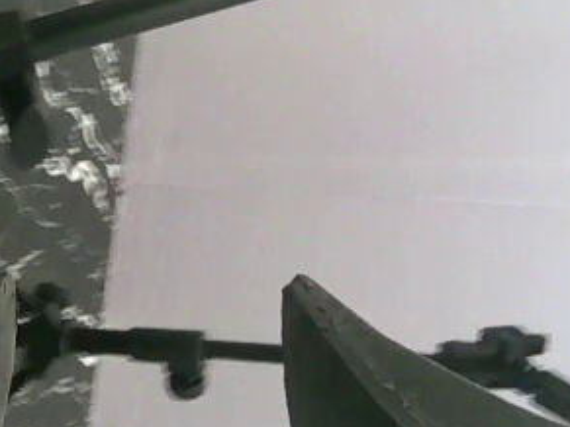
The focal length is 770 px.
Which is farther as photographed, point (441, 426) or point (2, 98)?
point (2, 98)

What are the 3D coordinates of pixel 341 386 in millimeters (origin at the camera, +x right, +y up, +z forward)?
(7, -22, 103)

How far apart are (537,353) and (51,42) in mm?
258

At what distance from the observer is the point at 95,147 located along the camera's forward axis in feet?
2.22

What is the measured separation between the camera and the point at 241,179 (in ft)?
2.42

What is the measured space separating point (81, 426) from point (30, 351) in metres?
0.28

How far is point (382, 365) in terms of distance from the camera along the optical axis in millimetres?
101

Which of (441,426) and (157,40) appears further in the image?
(157,40)

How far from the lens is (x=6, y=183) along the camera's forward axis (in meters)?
0.51

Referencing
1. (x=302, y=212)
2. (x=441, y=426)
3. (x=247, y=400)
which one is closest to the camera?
(x=441, y=426)

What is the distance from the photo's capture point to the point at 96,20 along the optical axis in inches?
8.06

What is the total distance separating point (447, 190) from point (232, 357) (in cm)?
37.6

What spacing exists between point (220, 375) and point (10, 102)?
51.7 centimetres

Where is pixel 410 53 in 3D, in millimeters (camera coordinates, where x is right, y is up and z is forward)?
(117, 154, 762)

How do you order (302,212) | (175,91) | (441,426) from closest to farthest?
(441,426) → (302,212) → (175,91)

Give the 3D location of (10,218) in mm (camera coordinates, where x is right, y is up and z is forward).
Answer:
(-192, -4, 517)

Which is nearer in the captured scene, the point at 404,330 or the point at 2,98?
the point at 2,98

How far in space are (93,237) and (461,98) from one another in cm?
36.2

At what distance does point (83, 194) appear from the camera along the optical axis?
646mm

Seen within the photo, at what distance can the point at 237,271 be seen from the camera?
0.71m

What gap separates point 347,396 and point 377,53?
0.69 metres

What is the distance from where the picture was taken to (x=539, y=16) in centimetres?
75.9

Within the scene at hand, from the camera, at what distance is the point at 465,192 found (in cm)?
71.6
